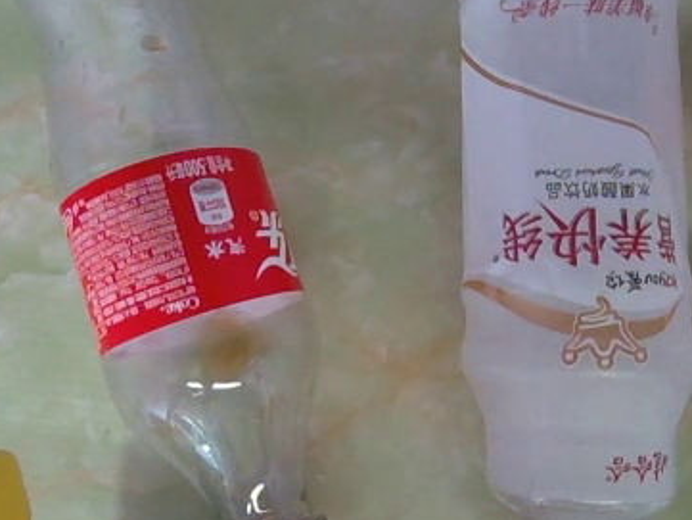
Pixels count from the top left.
Distance from camera to pixel (85, 513): does it exceed 48cm?
Answer:
nope
Tell me the distance from the viewpoint to pixel (0, 273). No need to be exact.
Answer:
27cm
How far does pixel (230, 517) sit from pixel (85, 513)? No need to be exact.
Answer:
7cm
Where along the depth axis is pixel (652, 411), counting from the camera? No need to be exact.
Answer:
19cm
Compute the depth of pixel (230, 517) in camera coordinates. No need to be exact.
Answer:
21cm
